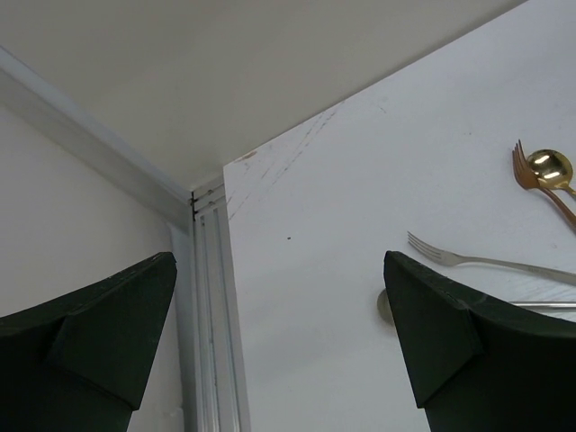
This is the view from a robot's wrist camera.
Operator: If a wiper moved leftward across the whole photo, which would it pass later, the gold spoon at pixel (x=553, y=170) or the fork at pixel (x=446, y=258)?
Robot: the fork
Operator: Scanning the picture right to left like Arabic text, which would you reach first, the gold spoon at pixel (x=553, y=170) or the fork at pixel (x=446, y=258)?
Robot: the gold spoon
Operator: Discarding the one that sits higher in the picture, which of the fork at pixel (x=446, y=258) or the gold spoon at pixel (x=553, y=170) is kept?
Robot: the fork
